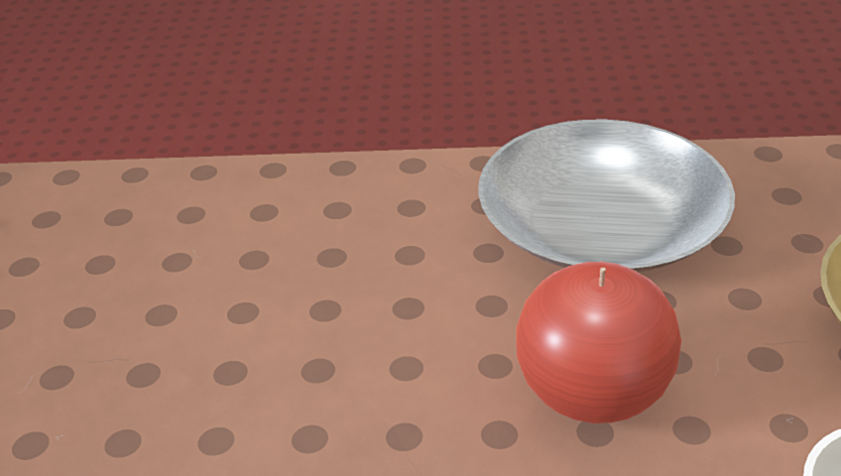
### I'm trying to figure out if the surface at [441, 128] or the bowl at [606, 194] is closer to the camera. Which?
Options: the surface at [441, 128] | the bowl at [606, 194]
the bowl at [606, 194]

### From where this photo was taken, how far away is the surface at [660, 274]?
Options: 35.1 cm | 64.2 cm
64.2 cm

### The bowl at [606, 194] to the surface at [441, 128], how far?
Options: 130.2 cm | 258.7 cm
130.2 cm

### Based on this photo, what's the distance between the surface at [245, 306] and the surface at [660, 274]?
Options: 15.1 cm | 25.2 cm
25.2 cm

